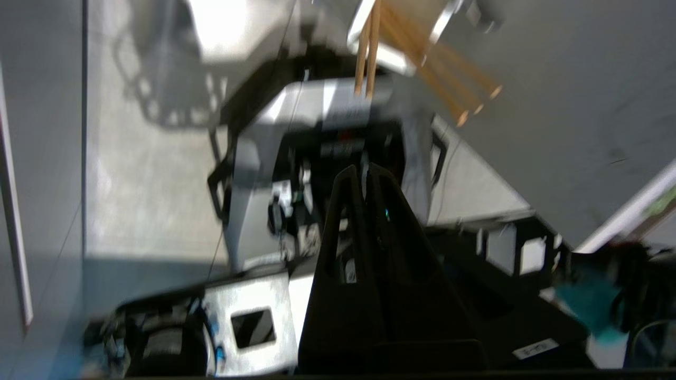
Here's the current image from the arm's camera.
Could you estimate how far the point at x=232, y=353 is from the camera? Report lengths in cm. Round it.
47 cm

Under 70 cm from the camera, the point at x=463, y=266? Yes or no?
yes

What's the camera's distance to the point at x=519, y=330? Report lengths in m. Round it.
0.31 m

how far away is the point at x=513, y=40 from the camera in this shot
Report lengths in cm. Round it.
27 cm

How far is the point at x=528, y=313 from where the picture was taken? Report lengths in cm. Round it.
33 cm

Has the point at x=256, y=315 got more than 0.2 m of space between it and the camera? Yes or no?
yes

